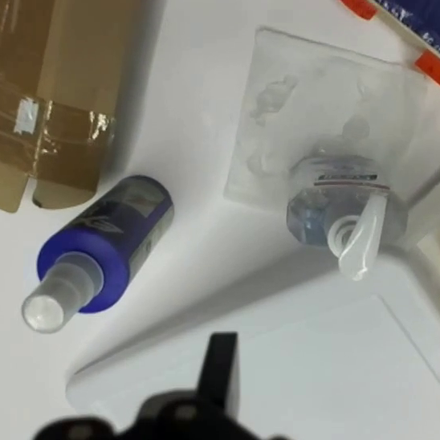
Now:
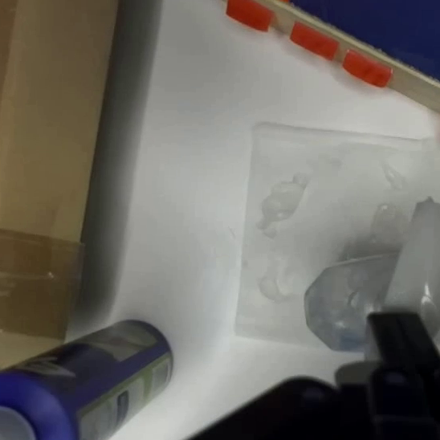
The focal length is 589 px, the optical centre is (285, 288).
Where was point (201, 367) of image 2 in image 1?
[194, 219]
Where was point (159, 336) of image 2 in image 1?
[165, 192]
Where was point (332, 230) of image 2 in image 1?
[309, 127]
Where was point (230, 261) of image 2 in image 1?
[225, 140]
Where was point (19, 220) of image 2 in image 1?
[67, 96]
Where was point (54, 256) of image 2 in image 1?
[92, 127]
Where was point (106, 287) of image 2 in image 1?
[123, 146]
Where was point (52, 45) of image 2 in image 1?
out of view
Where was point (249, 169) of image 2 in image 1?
[249, 67]
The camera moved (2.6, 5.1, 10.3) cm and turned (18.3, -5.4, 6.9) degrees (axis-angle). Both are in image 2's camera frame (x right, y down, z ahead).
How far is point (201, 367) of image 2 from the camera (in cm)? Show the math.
In image 1: (194, 219)
Lens distortion: small
Without the rotation = (194, 219) rotated by (-18.3, 5.4, -6.9) degrees = (253, 417)
Disparity in x = 253 - 201 = 52 px
Pixels from centre = 253 - 285 = -32 px
Depth = (focal length * move right - pixels from centre * move ahead) / disparity = (589 * 2.6 - (-32) * 10.3) / 52 = (1531.4 - (-329.6)) / 52 = 1861 / 52 = 35.8 cm
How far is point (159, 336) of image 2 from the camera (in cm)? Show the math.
In image 1: (165, 192)
Lens distortion: small
Without the rotation = (165, 192) rotated by (-18.3, 5.4, -6.9) degrees = (223, 393)
Disparity in x = 223 - 159 = 64 px
Pixels from centre = 223 - 285 = -62 px
Depth = (focal length * move right - pixels from centre * move ahead) / disparity = (589 * 2.6 - (-62) * 10.3) / 64 = (1531.4 - (-638.6)) / 64 = 2170 / 64 = 33.9 cm
